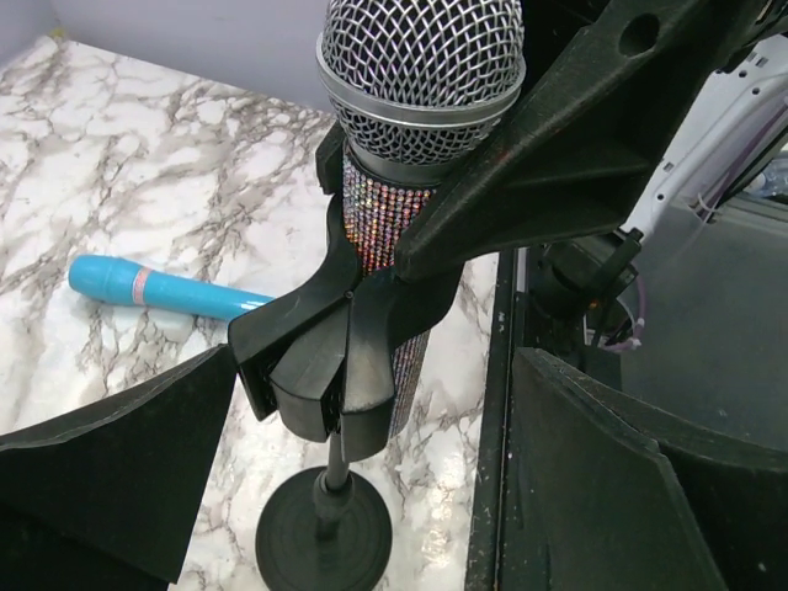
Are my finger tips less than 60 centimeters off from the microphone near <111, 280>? Yes.
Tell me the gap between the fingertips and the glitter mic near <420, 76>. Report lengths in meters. Around 0.082 meters.
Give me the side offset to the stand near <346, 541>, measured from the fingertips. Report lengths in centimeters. 3.5 centimeters left.
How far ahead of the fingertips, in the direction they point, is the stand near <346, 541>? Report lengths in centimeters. Around 1.9 centimeters.
